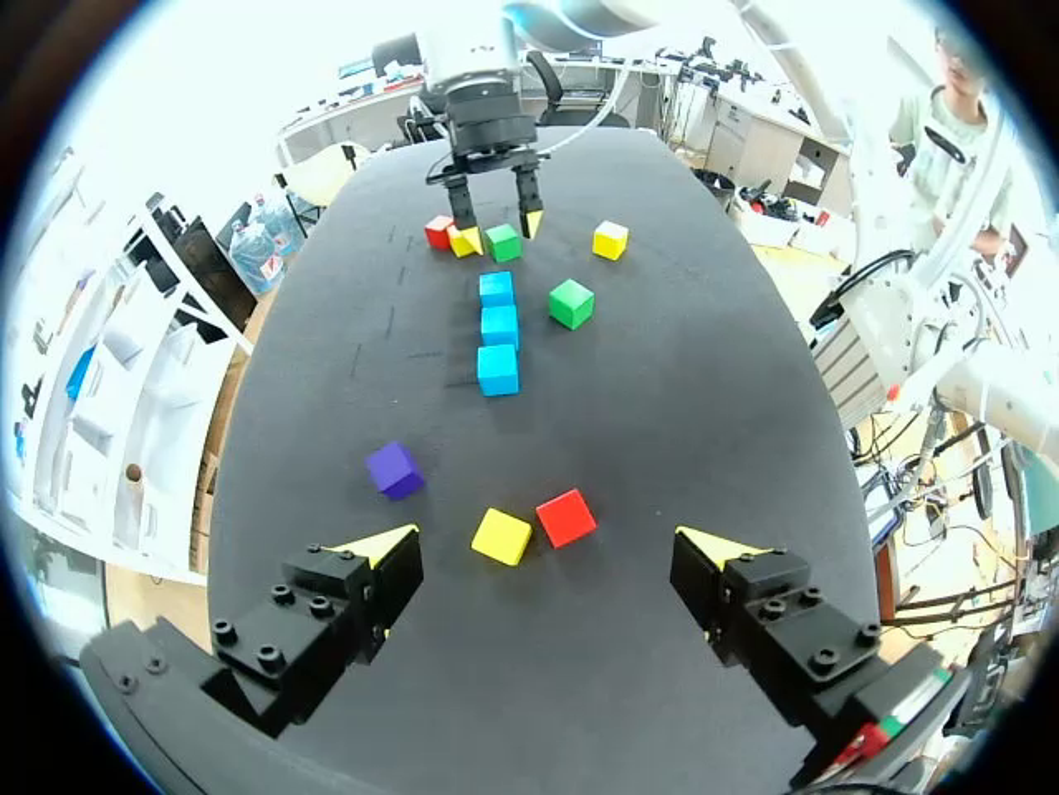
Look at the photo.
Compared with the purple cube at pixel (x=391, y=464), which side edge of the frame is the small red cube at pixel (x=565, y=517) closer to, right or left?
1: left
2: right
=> 2
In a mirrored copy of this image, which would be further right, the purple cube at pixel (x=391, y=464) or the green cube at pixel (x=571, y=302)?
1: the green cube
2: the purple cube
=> 2
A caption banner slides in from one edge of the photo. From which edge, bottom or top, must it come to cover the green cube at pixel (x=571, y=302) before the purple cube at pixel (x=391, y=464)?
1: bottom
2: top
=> 2
